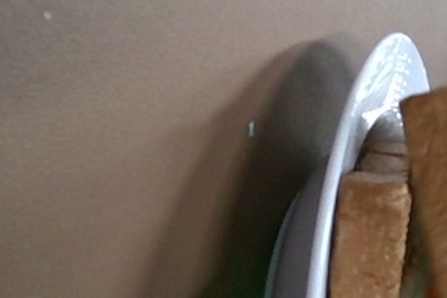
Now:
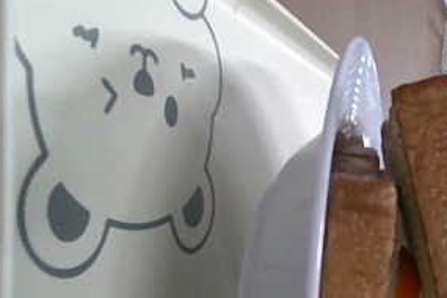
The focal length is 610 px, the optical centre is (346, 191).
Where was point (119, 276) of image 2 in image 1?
out of view
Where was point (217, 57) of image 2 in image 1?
out of view
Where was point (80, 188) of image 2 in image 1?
out of view
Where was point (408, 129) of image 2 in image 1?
moved
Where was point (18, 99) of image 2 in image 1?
out of view
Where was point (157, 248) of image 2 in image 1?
out of view
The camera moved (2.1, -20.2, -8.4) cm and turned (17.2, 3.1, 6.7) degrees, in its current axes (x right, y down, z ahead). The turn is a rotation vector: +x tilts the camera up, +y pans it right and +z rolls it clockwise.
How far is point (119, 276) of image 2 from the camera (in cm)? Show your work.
Match in image 1: out of view, so can't triangulate
Estimated depth: about 18.7 cm
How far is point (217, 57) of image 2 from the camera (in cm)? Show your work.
Match in image 1: out of view, so can't triangulate
Estimated depth: about 24.9 cm
